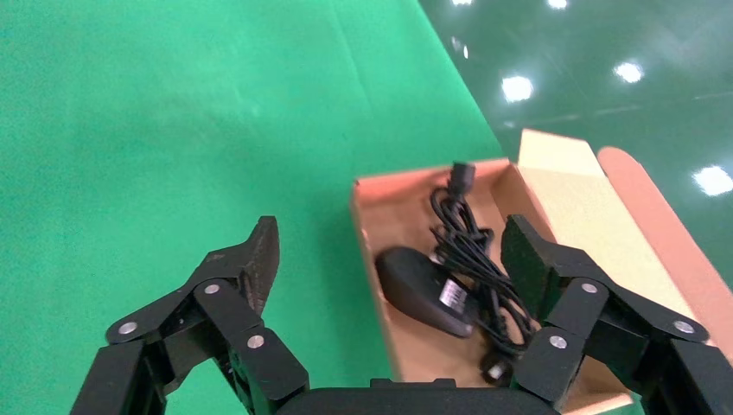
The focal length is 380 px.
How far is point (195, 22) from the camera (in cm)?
50.4
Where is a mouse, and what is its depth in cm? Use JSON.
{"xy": [419, 290], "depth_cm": 32.0}
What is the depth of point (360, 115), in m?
0.46
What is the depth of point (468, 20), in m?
0.60
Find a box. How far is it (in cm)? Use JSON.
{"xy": [366, 234], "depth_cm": 37.1}
